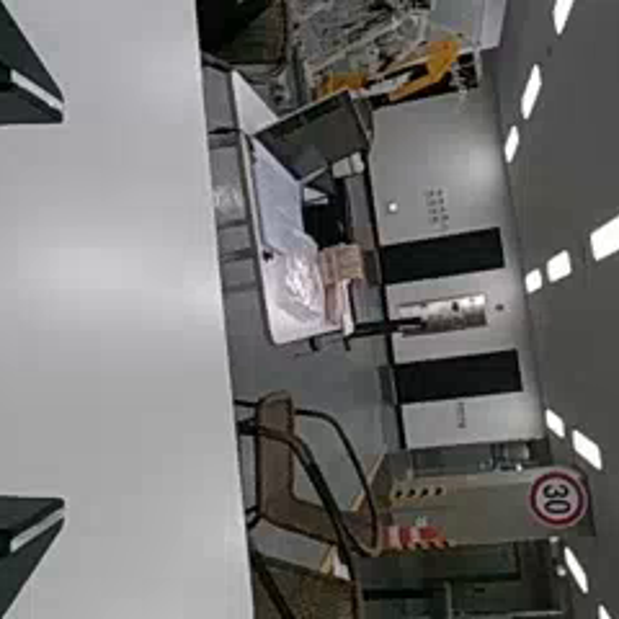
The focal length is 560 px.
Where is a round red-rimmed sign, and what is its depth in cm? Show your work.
Pixel: (558, 493)
Edge pixels: (558, 470), (558, 527)
Apparent span = 527 - 470 = 57 px
Real span ≈ 45.1 cm
Depth = focal length × real span / apparent span = 560 × 45.1 / 57 = 443.1 cm
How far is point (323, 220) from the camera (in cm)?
165.2
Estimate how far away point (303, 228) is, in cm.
163.2
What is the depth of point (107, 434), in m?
0.403
